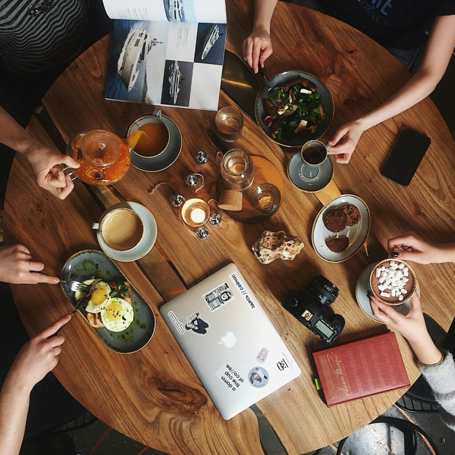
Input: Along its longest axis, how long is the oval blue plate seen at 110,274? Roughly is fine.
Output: 11 inches
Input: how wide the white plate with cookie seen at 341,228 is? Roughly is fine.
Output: 5 inches
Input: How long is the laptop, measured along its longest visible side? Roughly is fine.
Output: 12 inches
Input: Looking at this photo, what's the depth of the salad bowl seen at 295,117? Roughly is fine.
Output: 47 inches
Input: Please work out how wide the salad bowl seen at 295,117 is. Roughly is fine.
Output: 8 inches
